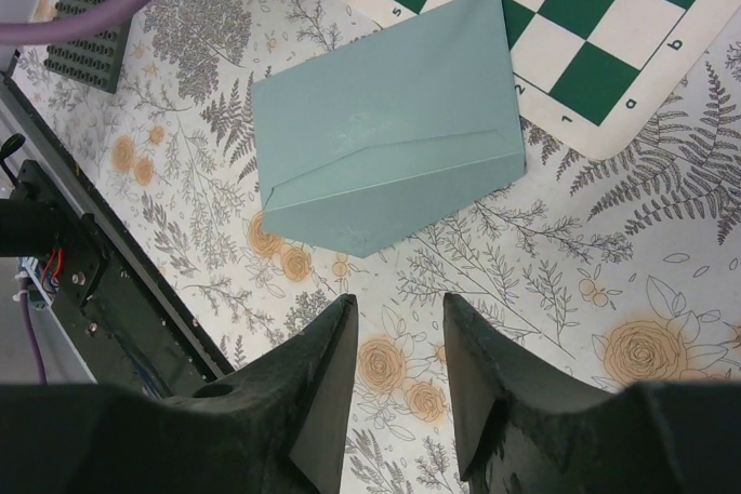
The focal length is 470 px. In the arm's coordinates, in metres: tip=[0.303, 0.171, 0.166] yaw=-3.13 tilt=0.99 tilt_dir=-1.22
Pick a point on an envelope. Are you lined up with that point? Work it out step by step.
Envelope: at (389, 135)
Going straight down, the gripper lands at: (521, 282)
Gap right in the picture ~ -0.092 m
Gap up in the picture ~ 0.104 m
Picture right, in the arm's axes = (cos(yaw), sin(yaw)) = (cos(-3.13), sin(-3.13)) = (-1.000, -0.012)
Picture up, in the arm's axes = (-sin(yaw), cos(yaw)) = (0.012, -1.000)
Move = gap right * picture right + gap up * picture up = -0.092 * (-1.000, -0.012) + 0.104 * (0.012, -1.000) = (0.093, -0.103) m
New position = tip + move = (0.303, 0.171) + (0.093, -0.103) = (0.396, 0.068) m
Distance to move = sqrt(0.093**2 + (-0.103)**2) = 0.139 m
Lined up (within 0.02 m)? 0.139 >= 0.02, so no
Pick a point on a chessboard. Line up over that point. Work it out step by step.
Chessboard: at (609, 40)
Going straight down, the gripper lands at: (521, 282)
Gap right in the picture ~ 0.055 m
Gap up in the picture ~ 0.141 m
Picture right, in the arm's axes = (cos(yaw), sin(yaw)) = (cos(-3.13), sin(-3.13)) = (-1.000, -0.012)
Picture up, in the arm's axes = (-sin(yaw), cos(yaw)) = (0.012, -1.000)
Move = gap right * picture right + gap up * picture up = 0.055 * (-1.000, -0.012) + 0.141 * (0.012, -1.000) = (-0.053, -0.142) m
New position = tip + move = (0.303, 0.171) + (-0.053, -0.142) = (0.250, 0.029) m
Distance to move = sqrt((-0.053)**2 + (-0.142)**2) = 0.152 m
Lined up to begin with (within 0.02 m)? 0.152 >= 0.02, so no
